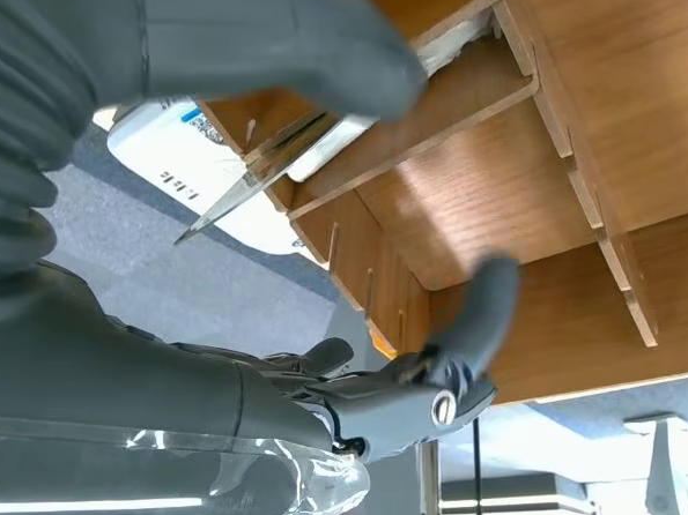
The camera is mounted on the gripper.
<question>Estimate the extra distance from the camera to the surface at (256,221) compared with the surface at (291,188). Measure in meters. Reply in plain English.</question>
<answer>Depth difference is 0.100 m.</answer>
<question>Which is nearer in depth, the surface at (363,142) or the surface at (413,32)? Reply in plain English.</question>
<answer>The surface at (413,32) is closer.</answer>
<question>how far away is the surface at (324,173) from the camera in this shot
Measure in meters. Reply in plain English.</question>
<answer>Somewhere near 0.180 m.</answer>
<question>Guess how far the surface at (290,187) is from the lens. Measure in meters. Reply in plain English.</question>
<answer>Somewhere near 0.188 m.</answer>
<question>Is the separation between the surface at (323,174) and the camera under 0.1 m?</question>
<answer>no</answer>
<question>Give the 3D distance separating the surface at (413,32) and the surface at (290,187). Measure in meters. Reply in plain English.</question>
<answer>0.076 m</answer>
